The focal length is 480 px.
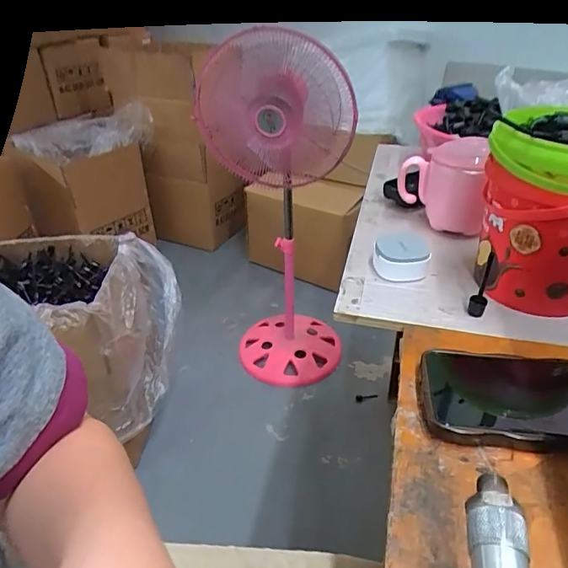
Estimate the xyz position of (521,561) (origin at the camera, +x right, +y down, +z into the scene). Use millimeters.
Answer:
(94, 110, 188)

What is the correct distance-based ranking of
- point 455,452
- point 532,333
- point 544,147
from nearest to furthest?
point 455,452 → point 544,147 → point 532,333

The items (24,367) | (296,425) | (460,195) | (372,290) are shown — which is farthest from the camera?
(296,425)

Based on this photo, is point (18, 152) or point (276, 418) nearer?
point (276, 418)

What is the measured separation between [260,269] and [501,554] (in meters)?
1.632

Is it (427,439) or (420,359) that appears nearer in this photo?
(427,439)

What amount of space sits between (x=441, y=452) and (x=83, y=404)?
0.747ft

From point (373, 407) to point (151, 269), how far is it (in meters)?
0.666

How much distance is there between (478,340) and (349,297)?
0.391 feet

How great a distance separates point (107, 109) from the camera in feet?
7.274

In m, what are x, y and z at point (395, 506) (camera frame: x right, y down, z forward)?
(0.066, 0.132, 0.281)

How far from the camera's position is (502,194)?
0.397 meters

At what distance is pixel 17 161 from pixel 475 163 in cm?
171.0

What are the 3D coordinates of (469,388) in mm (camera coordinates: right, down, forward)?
(201, 113, 514)

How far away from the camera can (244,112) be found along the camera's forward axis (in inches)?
41.00

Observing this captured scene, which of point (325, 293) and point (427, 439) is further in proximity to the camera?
point (325, 293)

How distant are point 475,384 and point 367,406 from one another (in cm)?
77.1

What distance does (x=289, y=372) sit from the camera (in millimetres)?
1350

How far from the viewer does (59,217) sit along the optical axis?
1594 millimetres

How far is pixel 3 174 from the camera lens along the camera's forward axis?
1.661m

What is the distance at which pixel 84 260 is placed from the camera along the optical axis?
3.773 feet

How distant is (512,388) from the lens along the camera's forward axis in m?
0.492

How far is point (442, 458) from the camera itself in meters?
0.307
